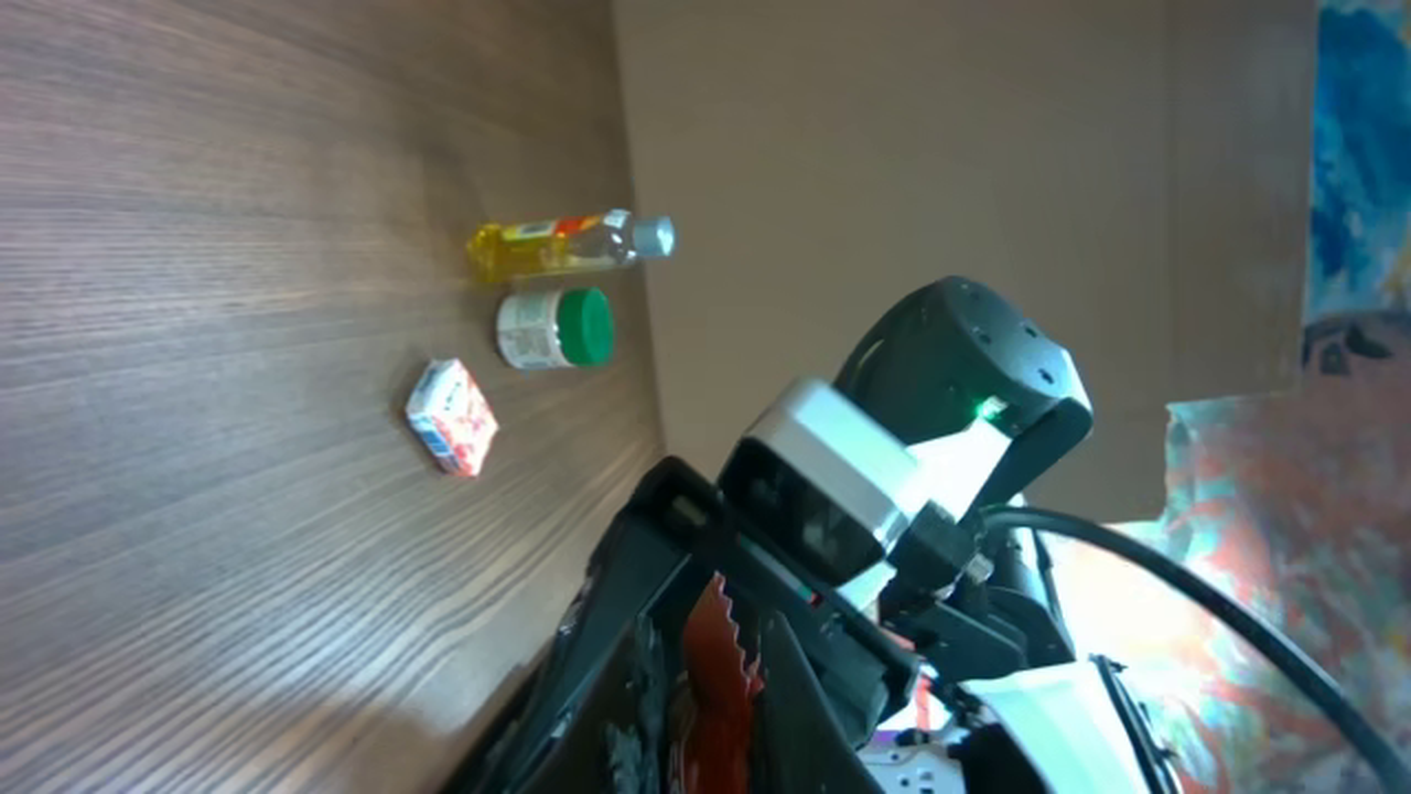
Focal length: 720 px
the jar at pixel column 552, row 323_width: 6.5 centimeters
true length of the jar at pixel column 552, row 323: 9.7 centimeters
depth at the jar at pixel column 552, row 323: 59.3 centimeters
